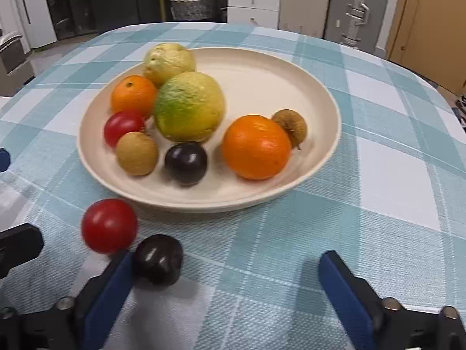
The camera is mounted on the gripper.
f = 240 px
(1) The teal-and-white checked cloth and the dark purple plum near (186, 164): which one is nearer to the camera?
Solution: the dark purple plum
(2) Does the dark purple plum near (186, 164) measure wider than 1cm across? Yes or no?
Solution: yes
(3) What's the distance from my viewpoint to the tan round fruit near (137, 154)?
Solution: 14.1cm
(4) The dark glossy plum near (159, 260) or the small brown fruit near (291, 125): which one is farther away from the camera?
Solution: the small brown fruit
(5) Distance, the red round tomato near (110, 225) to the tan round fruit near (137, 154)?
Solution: 5.2cm
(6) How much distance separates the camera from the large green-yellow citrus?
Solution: 14.2cm
